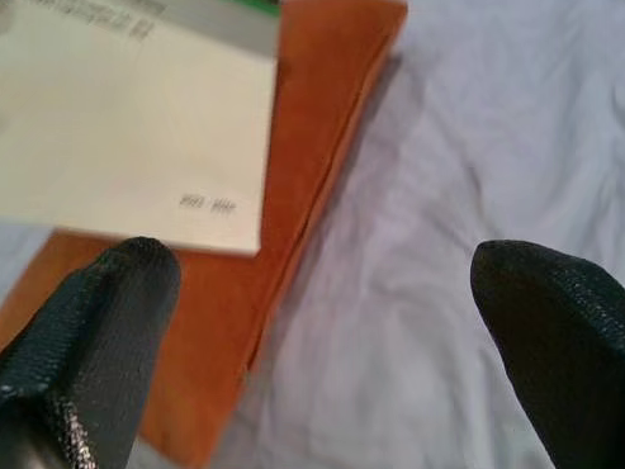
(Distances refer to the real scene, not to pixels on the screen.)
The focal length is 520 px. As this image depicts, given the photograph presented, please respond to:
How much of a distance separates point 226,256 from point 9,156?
0.456 feet

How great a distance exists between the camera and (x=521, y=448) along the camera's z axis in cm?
30.8

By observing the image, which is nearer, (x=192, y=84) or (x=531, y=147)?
(x=192, y=84)

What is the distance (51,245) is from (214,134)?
0.160 meters

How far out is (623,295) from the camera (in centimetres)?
7.7

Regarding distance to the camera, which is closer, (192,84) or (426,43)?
(192,84)

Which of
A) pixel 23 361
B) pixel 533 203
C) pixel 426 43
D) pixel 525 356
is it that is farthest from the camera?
pixel 426 43

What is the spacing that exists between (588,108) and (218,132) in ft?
1.082

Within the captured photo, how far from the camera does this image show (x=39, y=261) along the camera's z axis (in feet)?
1.231

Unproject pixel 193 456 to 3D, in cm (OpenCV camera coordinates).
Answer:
(-6.7, 12.5, 28.8)

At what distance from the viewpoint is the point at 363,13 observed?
516mm

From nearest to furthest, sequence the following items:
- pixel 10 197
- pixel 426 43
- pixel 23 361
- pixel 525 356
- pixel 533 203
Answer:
pixel 23 361
pixel 525 356
pixel 10 197
pixel 533 203
pixel 426 43

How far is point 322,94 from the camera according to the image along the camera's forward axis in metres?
0.442

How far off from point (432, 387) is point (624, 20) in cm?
43.2

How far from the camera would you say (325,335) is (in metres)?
0.388

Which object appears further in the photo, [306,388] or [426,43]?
[426,43]

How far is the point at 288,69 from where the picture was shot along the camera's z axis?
44.7 centimetres

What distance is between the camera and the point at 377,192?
465 millimetres

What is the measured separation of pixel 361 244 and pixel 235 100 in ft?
0.525

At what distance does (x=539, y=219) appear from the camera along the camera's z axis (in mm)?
395

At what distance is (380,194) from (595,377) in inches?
15.57

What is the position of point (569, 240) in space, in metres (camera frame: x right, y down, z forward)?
(0.183, 0.004, 0.375)

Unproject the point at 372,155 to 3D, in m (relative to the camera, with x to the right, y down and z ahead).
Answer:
(0.057, -0.076, 0.498)
